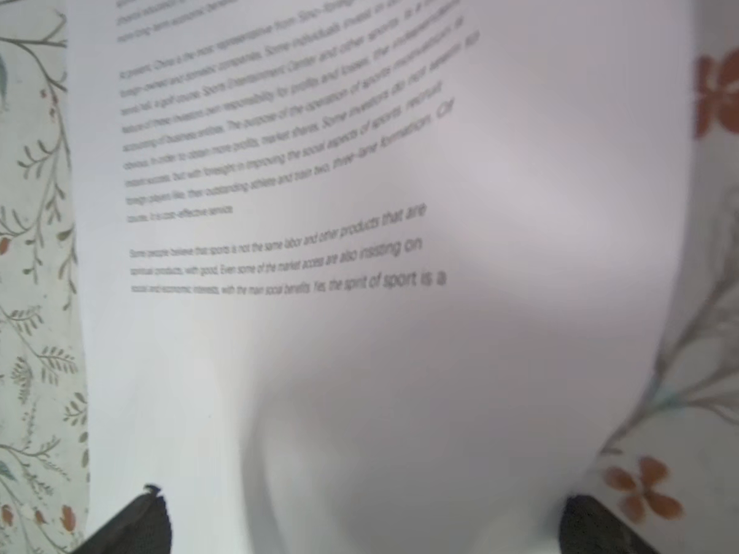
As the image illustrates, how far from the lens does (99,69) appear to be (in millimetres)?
167

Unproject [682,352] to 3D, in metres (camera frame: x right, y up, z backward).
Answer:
(0.066, -0.015, -0.086)

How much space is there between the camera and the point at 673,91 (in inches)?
3.37

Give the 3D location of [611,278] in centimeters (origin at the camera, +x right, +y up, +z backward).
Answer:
(5.3, 0.0, -9.1)

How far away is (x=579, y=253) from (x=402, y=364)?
0.051 m

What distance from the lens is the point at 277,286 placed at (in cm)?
13.0

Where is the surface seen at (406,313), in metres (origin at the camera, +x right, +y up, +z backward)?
(0.010, -0.009, -0.112)

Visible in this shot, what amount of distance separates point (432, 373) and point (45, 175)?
19.3 centimetres

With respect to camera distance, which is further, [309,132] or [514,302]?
[309,132]

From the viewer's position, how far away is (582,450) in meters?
0.095

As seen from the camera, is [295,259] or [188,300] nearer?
[295,259]

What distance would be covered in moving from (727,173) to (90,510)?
24.7 centimetres

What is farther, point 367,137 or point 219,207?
point 219,207

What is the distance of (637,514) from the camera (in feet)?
0.297

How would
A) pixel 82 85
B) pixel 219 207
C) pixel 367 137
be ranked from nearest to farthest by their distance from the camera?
pixel 367 137 < pixel 219 207 < pixel 82 85

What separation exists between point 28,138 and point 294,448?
0.608 feet

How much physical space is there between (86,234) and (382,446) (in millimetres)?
149

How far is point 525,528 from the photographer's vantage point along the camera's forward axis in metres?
0.101

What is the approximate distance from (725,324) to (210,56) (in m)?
0.159

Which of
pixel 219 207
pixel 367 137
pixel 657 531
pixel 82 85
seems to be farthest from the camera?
pixel 82 85

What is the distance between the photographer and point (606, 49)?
9.0 cm

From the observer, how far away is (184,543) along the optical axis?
0.154 meters

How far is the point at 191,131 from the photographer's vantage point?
0.146 m
